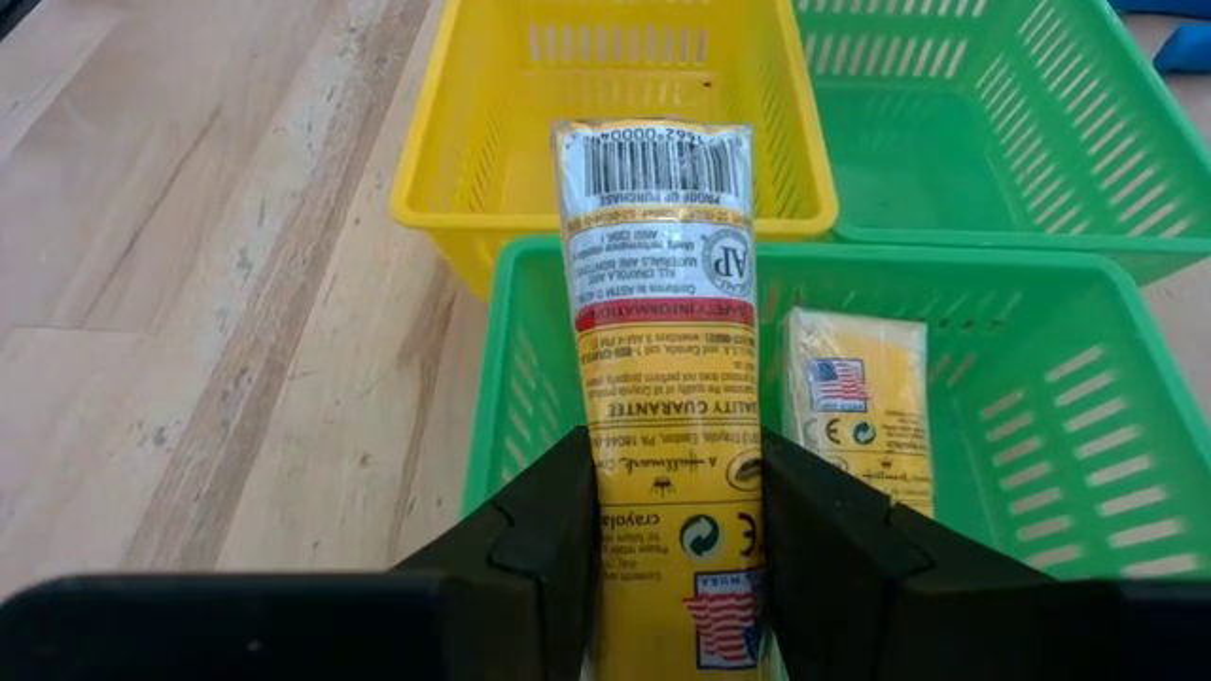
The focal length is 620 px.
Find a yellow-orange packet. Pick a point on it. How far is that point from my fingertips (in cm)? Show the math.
Where the fingertips would meet: at (662, 451), depth ≈ 10.9 cm
Yellow-orange packet: at (653, 173), depth ≈ 8.7 cm
Forward = object depth − fingertip depth = 8.7 − 10.9 = -2.2 cm
Right of the fingertips ≈ -0.3 cm
Down from the fingertips ≈ -4.3 cm
Total distance = √(forward² + right² + down²) = √((-2.2)² + (-0.3)² + (-4.3)²) = 4.8 cm
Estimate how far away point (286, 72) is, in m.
0.27
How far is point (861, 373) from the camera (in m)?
0.15
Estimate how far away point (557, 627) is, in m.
0.07
